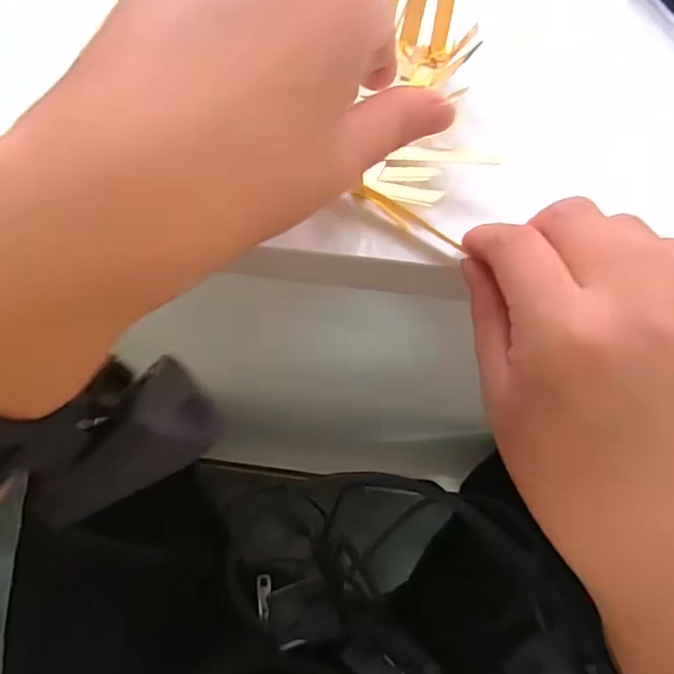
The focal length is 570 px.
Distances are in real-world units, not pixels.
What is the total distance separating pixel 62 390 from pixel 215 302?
0.320 m

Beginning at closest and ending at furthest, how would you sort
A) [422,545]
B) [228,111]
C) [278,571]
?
[228,111] → [422,545] → [278,571]

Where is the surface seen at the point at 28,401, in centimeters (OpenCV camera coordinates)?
(-8.4, 1.7, 14.8)

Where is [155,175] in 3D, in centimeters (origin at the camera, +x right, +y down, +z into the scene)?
(-4.6, -4.1, 13.7)

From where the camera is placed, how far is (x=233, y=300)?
18.64 inches

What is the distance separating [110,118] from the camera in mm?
134

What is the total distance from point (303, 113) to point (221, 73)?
0.023 meters

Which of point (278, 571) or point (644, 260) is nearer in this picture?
point (644, 260)

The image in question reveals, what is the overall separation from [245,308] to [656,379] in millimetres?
349

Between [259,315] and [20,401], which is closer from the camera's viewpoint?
[20,401]

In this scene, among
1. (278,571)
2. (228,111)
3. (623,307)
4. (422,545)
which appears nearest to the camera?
(228,111)

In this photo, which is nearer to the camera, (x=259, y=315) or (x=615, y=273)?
(x=615, y=273)

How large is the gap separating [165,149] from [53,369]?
6.8cm

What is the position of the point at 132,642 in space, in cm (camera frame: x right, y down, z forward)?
(-18.6, 27.3, 50.9)

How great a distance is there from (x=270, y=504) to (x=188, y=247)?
46.7 centimetres

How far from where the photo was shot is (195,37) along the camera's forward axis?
13.6 centimetres

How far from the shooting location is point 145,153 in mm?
136

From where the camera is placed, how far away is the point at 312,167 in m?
0.153

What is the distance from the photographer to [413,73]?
0.283 m

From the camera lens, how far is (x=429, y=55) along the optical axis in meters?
0.286

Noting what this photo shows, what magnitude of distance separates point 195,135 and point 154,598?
0.507m

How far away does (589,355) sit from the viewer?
0.569ft

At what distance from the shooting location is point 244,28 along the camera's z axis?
0.136m
